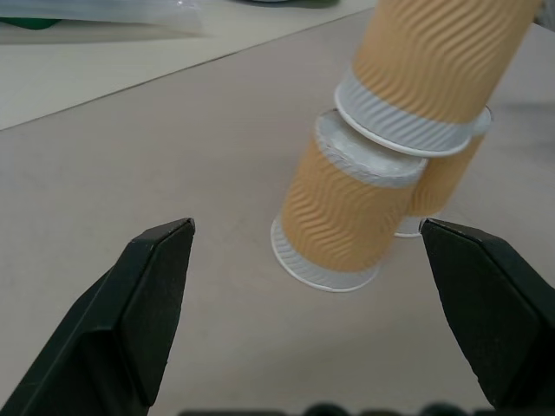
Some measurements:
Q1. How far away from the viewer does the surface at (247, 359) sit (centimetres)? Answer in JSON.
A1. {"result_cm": 16.3}

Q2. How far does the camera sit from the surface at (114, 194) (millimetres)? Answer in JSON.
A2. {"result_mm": 217}

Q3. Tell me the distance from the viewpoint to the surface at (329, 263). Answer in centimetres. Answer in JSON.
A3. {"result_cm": 18.4}

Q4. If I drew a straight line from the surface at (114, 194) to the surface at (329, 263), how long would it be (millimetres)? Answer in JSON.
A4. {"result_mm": 141}

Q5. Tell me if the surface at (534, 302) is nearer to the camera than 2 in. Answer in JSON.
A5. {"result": false}

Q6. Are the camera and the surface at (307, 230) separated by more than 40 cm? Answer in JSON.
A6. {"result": false}

